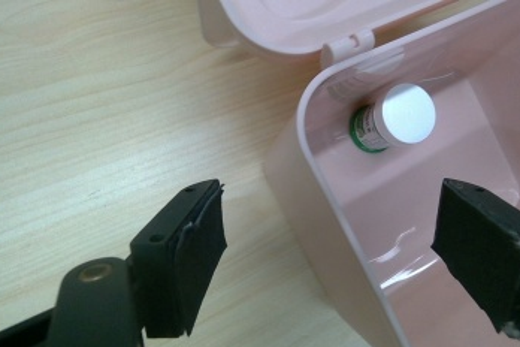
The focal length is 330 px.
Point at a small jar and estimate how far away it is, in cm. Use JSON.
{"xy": [393, 123], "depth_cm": 20.7}
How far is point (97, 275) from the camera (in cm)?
6.3
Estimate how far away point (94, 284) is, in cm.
6.0
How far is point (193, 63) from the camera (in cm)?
23.7
